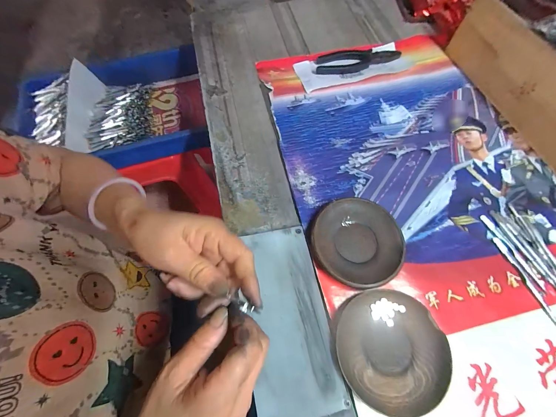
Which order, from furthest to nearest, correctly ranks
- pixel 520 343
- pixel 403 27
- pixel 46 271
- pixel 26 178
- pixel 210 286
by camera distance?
pixel 403 27 > pixel 520 343 > pixel 26 178 > pixel 46 271 > pixel 210 286

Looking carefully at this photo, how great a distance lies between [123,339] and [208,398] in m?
0.170

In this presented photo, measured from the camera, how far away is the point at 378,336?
0.881 ft

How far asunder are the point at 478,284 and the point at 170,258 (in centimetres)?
35.3

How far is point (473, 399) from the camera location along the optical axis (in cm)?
25.1

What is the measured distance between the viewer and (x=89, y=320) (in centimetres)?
23.7

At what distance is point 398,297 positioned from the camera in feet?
0.913

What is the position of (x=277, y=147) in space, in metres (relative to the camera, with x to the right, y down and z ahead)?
(-0.001, -0.095, 0.378)

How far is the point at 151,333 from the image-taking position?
30.9 centimetres

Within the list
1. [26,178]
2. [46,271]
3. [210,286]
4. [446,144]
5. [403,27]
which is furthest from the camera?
[403,27]

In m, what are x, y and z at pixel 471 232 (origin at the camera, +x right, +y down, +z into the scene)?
(0.260, 0.032, 0.325)

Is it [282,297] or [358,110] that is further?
[358,110]

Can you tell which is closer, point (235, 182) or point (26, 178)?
point (26, 178)

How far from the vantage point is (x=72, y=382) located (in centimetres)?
20.8

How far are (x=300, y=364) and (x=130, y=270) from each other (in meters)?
0.263

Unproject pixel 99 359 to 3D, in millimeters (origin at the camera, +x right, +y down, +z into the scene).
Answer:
(-174, 148, 237)

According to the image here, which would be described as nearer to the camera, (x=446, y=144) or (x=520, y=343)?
(x=520, y=343)

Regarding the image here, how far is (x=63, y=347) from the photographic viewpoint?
0.209 m

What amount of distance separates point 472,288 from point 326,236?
7.38 inches

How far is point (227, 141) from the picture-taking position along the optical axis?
383 millimetres

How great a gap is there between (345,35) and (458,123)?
11.50 inches

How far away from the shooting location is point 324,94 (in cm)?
42.5

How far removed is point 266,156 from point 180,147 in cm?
28.6
